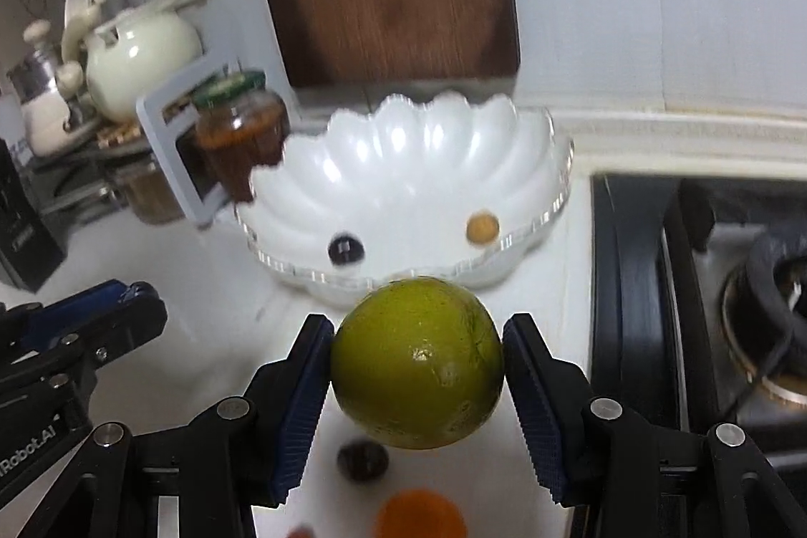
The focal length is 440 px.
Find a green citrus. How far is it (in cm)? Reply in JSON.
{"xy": [417, 354], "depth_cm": 10.0}
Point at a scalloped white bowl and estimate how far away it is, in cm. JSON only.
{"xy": [402, 175], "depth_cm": 45.8}
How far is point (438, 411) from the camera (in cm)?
9.8
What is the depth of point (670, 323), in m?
0.252
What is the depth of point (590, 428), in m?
0.072
